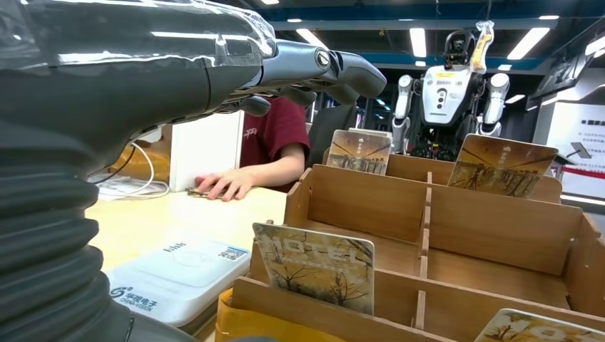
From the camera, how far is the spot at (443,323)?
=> I'd say 14.2 cm.
